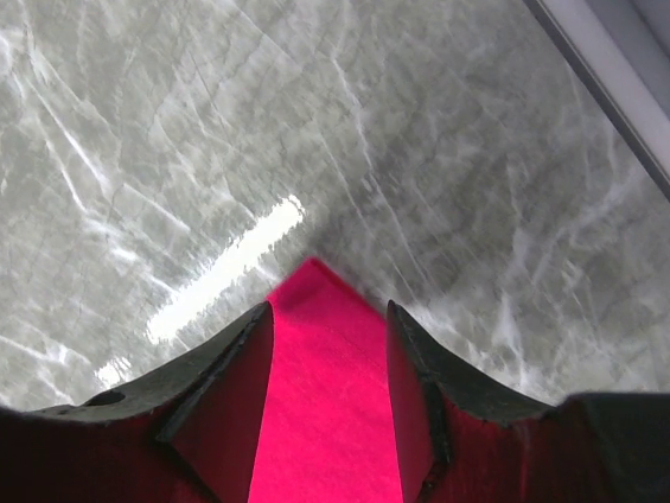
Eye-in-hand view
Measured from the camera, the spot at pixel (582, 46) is 12.4cm away.
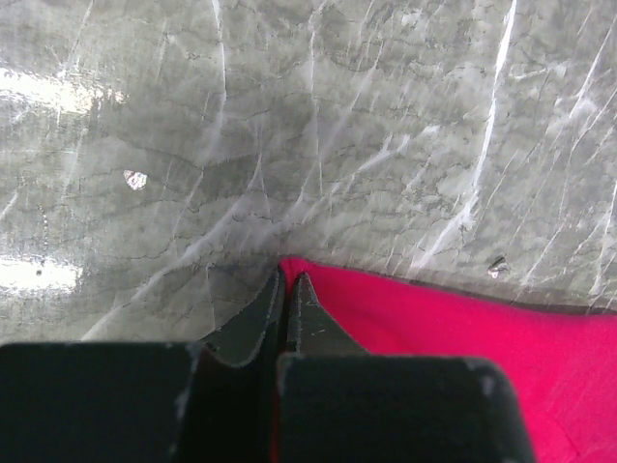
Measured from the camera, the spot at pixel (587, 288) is 23.5cm away.
